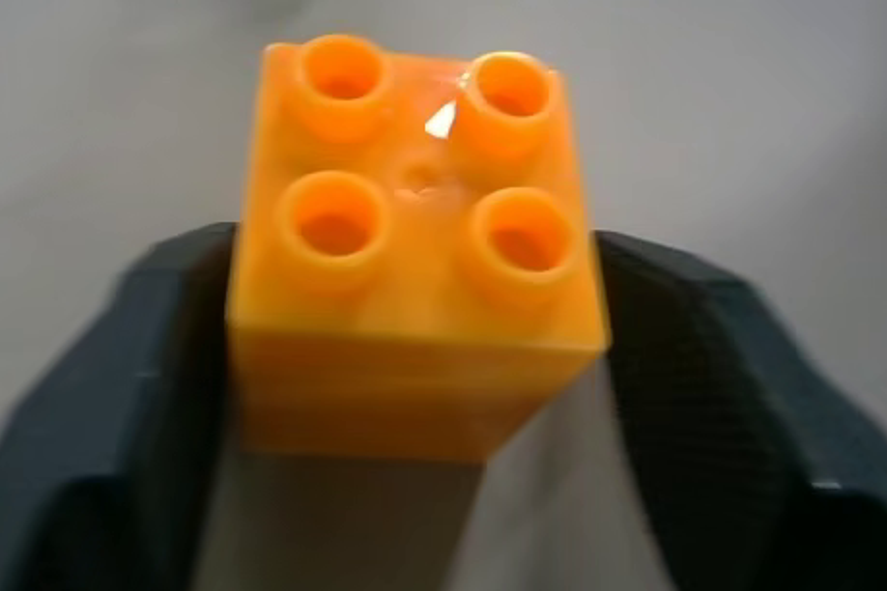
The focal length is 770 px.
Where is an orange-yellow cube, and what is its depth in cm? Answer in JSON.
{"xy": [416, 292], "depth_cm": 7.3}
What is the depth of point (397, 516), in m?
0.092
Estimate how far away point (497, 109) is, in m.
0.089
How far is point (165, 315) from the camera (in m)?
0.073
